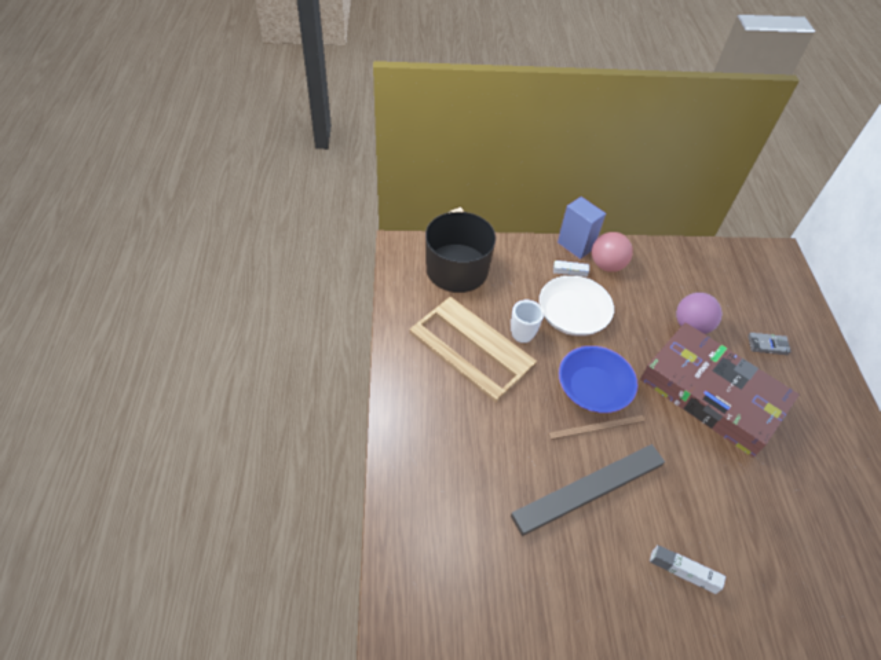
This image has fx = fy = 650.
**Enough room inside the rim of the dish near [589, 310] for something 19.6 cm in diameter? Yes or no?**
No.

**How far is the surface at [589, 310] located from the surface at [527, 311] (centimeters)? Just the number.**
11.8

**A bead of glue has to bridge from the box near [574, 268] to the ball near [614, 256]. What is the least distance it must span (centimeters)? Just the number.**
1.1

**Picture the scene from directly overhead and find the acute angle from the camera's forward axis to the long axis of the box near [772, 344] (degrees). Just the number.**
88

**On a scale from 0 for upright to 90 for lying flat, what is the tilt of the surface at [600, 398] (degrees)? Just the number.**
89

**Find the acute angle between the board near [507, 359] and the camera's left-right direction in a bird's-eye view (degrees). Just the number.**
43

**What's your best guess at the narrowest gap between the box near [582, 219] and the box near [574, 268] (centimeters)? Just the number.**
2.4

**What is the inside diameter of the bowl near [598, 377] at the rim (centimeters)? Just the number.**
10.7

